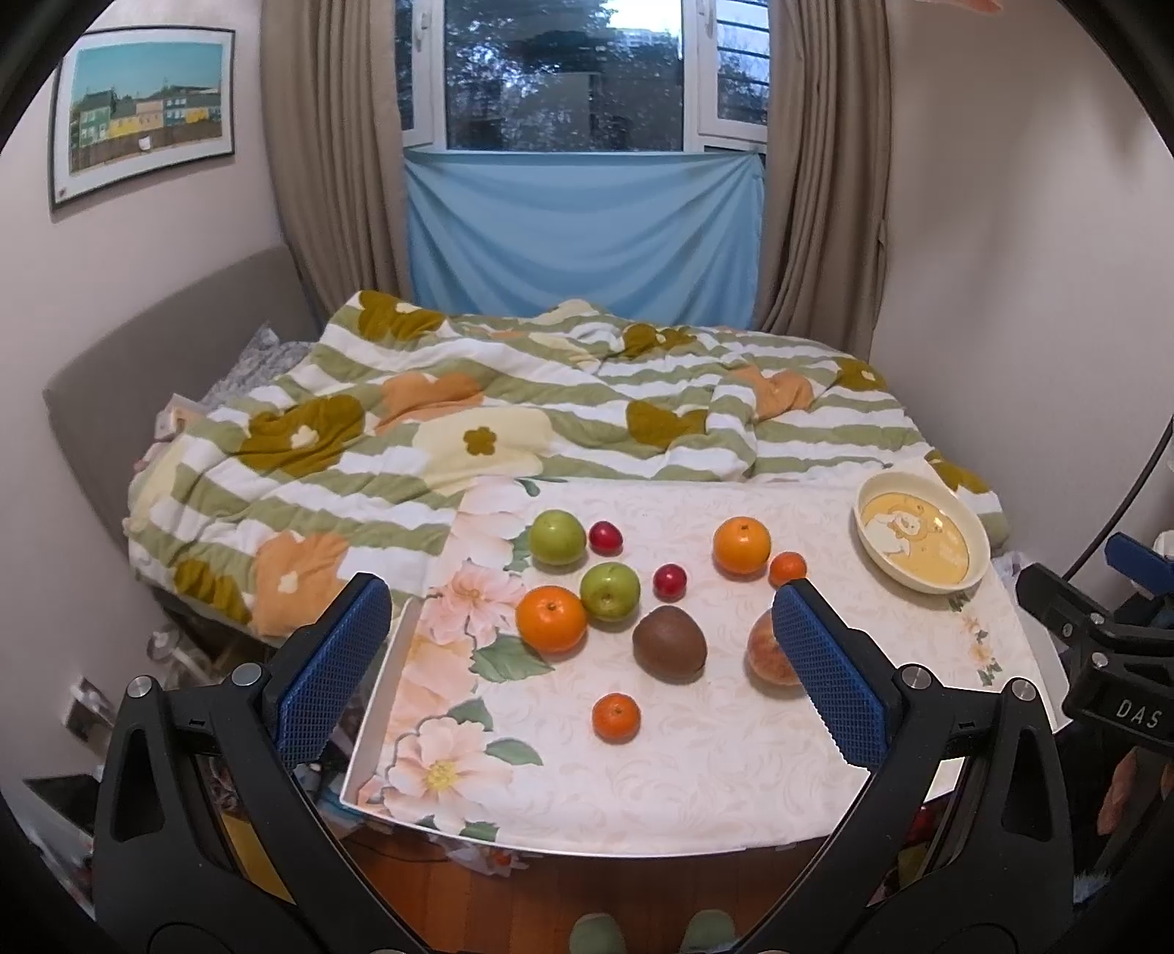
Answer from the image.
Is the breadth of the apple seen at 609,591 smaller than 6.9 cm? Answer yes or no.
yes
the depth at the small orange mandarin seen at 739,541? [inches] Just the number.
15.8
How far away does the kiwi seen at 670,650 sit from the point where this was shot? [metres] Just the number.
0.322
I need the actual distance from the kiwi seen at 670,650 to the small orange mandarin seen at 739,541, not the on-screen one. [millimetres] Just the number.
132
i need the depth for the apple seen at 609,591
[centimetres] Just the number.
36.2
